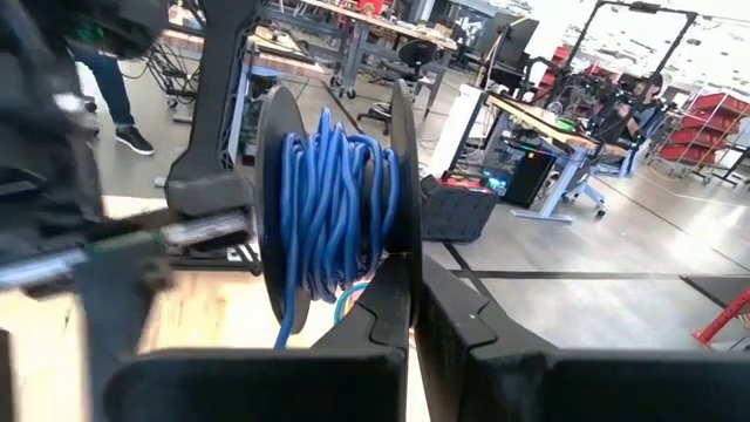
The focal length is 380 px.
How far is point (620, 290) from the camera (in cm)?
246.9
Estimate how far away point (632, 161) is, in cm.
316.3
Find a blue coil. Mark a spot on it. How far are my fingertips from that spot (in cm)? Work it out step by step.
Where the fingertips would meet: pixel (410, 270), depth ~ 10.9 cm
Blue coil: pixel (332, 256), depth ~ 11.2 cm
Forward = object depth - fingertip depth = 11.2 - 10.9 = 0.3 cm
Right of the fingertips ~ -2.3 cm
Down from the fingertips ~ -0.4 cm
Distance = sqrt(forward**2 + right**2 + down**2) = sqrt(0.3**2 + (-2.3)**2 + (-0.4)**2) = 2.4 cm
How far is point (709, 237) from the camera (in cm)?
387.3
